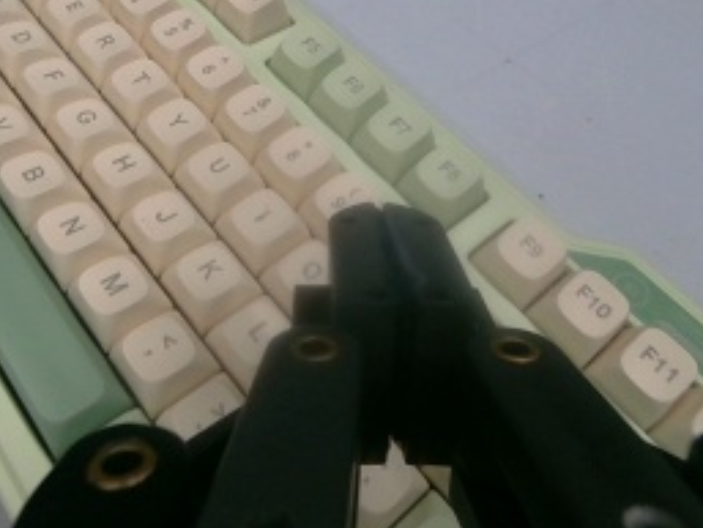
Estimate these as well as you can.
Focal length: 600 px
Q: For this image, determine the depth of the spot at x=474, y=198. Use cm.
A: approximately 15.8 centimetres
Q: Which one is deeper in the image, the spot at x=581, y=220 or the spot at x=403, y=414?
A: the spot at x=581, y=220
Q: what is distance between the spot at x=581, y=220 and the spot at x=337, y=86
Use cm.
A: approximately 10.0 centimetres
